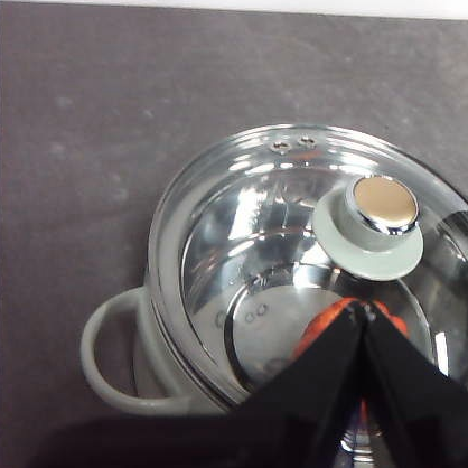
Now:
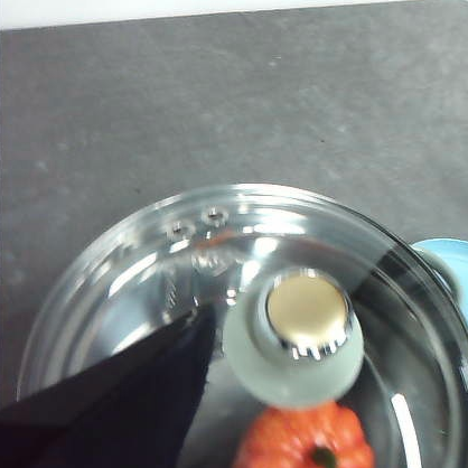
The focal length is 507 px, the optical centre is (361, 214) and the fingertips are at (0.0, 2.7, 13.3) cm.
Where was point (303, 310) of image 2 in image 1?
[382, 202]
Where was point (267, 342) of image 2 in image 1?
[351, 220]
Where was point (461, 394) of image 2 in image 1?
out of view
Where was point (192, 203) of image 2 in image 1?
[290, 129]
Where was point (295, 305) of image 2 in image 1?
[375, 196]
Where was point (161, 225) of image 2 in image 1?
[266, 140]
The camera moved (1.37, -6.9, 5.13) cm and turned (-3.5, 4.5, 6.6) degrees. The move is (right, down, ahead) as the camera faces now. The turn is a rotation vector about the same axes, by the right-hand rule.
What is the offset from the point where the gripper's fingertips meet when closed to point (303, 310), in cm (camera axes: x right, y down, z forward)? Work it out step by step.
Same point in image 1: (382, 202)
Lens distortion: small
Corrected for the turn = (382, 202) rotated by (3.5, -4.5, -6.6) degrees = (339, 171)
Parallax in y = 171 - 310 = -139 px
Pixels from centre = 171 - 214 = -43 px
Depth = (focal length * move down - pixels from centre * move ahead) / parallax = (507 * (-6.9) - (-43) * 5.13) / (-139) = (-3498.3 - (-220.59)) / (-139) = -3277.71 / (-139) = 23.6 cm
Right of the camera = (x - centre x) * depth / focal length = (303 - 361) * 23.6 / 507 = -2.7 cm
Down from the camera = (y - centre y) * depth / focal length = (310 - 214) * 23.6 / 507 = 4.5 cm
Offset = (right, down, depth) - fingertips = (-2.7, 4.5, 23.6) - (0.0, 2.7, 13.3) = (-2.7, 1.8, 10.3) cm
If I closed now, would that point be between the fingertips? no
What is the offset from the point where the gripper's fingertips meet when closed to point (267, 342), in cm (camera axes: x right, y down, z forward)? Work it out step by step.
Same point in image 1: (351, 220)
Lens distortion: small
Corrected for the turn = (351, 220) rotated by (3.5, -4.5, -6.6) degrees = (310, 192)
Parallax in y = 192 - 342 = -150 px
Pixels from centre = 192 - 214 = -22 px
Depth = (focal length * move down - pixels from centre * move ahead) / parallax = (507 * (-6.9) - (-22) * 5.13) / (-150) = (-3498.3 - (-112.86)) / (-150) = -3385.44 / (-150) = 22.6 cm
Right of the camera = (x - centre x) * depth / focal length = (267 - 361) * 22.6 / 507 = -4.2 cm
Down from the camera = (y - centre y) * depth / focal length = (342 - 214) * 22.6 / 507 = 5.7 cm
Offset = (right, down, depth) - fingertips = (-4.2, 5.7, 22.6) - (0.0, 2.7, 13.3) = (-4.2, 3.0, 9.3) cm
If I closed now, would that point be between the fingertips? no
